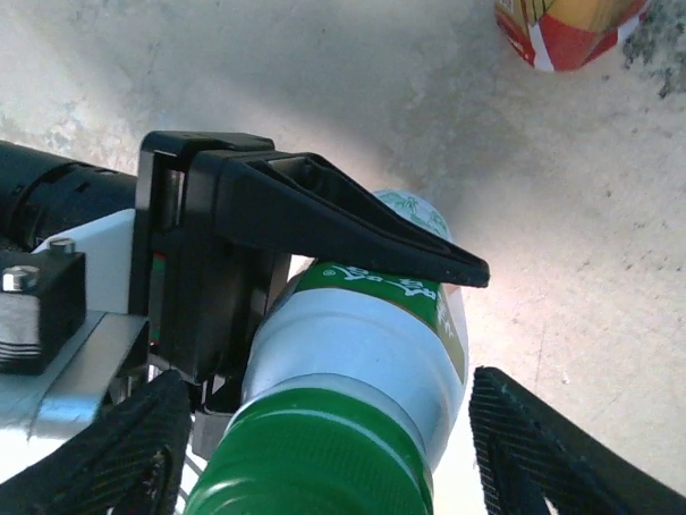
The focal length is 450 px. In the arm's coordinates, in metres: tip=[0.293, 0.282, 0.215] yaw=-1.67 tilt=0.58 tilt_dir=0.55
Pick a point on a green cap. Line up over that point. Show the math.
Green cap: pixel (316, 452)
Going straight down, the gripper lands at: (330, 391)
Offset right in the image ~ 0.010 m, ignoring height (the point only appears left of the landing spot because of the viewpoint)
Offset up in the image ~ 0.002 m
Image right, in the arm's axes = (cos(yaw), sin(yaw)) = (cos(-1.67), sin(-1.67)) = (-0.099, -0.995)
Image up, in the arm's axes = (-sin(yaw), cos(yaw)) = (0.995, -0.099)
Move = offset right * image right + offset up * image up = 0.010 * (-0.099, -0.995) + 0.002 * (0.995, -0.099) = (0.001, -0.010) m
Target = tip + move = (0.293, 0.282) + (0.001, -0.010) = (0.294, 0.272) m
Length of the move = sqrt(0.001**2 + (-0.010)**2) = 0.010 m
Lined up to begin with (within 0.02 m)? 0.010 < 0.02, so yes
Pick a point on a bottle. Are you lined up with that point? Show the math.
Bottle: pixel (341, 424)
Going straight down, the gripper lands at: (330, 391)
Offset right in the image ~ 0.011 m
Offset up in the image ~ 0.004 m
Image right, in the arm's axes = (cos(yaw), sin(yaw)) = (cos(-1.67), sin(-1.67)) = (-0.099, -0.995)
Image up, in the arm's axes = (-sin(yaw), cos(yaw)) = (0.995, -0.099)
Move = offset right * image right + offset up * image up = 0.011 * (-0.099, -0.995) + 0.004 * (0.995, -0.099) = (0.003, -0.011) m
Target = tip + move = (0.293, 0.282) + (0.003, -0.011) = (0.296, 0.271) m
Length of the move = sqrt(0.003**2 + (-0.011)**2) = 0.011 m
Lined up (within 0.02 m)? 0.011 < 0.02, so yes
